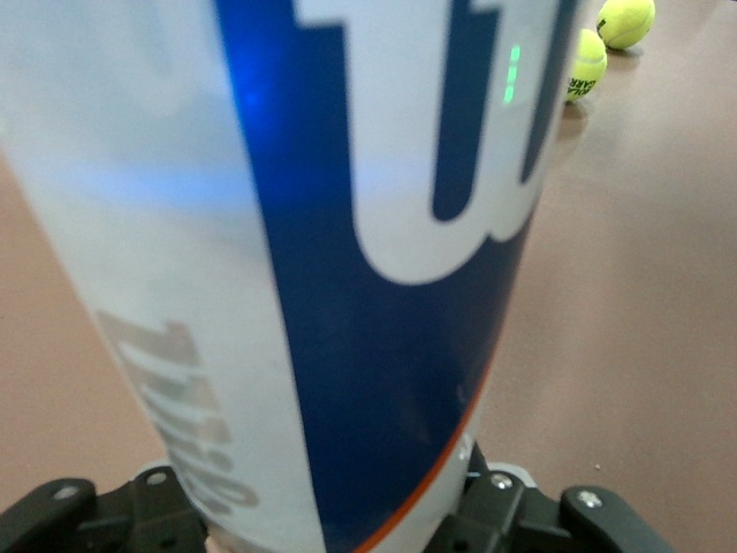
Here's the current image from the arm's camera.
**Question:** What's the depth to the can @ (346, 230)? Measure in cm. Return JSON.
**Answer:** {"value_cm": 6.3}

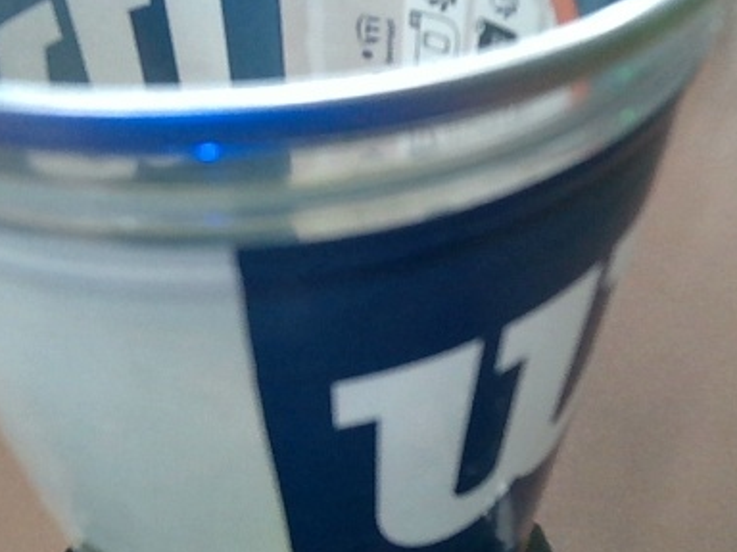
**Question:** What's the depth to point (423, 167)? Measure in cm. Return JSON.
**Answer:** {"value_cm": 6.7}

